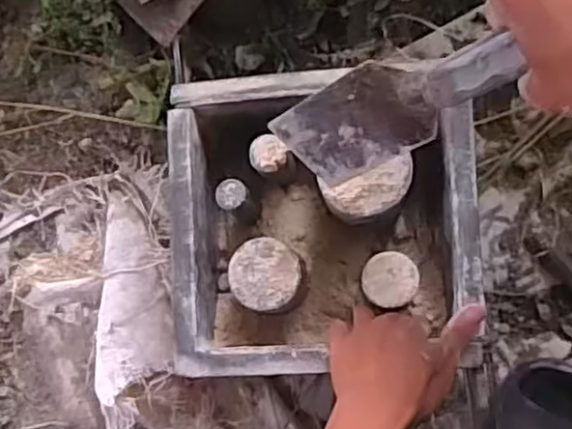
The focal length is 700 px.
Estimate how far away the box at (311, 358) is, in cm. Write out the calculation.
Edge pixels: (170, 223), (477, 223)
Real size ≈ 26.3 cm
Size in the image = 477 - 170 = 307 px
Distance = focal length × real size / size in the image = 700 × 26.3 / 307 = 60.0 cm
